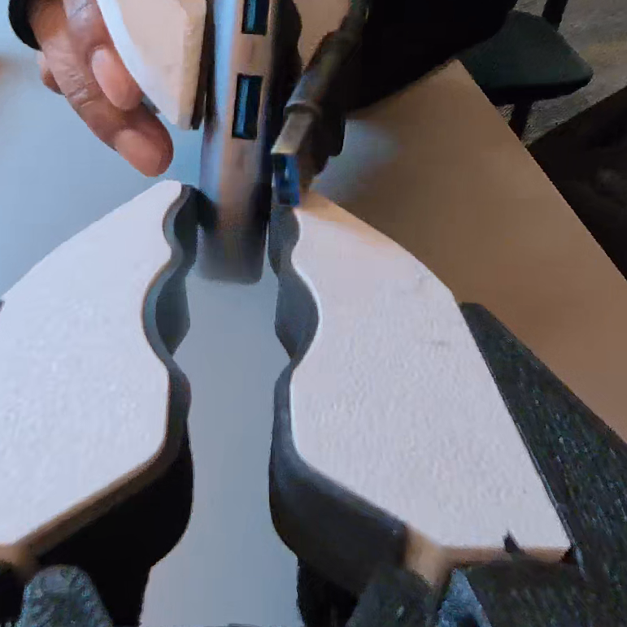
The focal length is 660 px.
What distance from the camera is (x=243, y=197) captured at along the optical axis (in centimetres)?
12.8

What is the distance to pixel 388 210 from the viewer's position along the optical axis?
0.940 feet

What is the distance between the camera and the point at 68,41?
0.188 metres

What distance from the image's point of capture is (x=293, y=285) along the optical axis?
0.328ft

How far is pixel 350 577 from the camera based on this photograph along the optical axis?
7.8cm

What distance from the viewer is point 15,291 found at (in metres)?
0.091
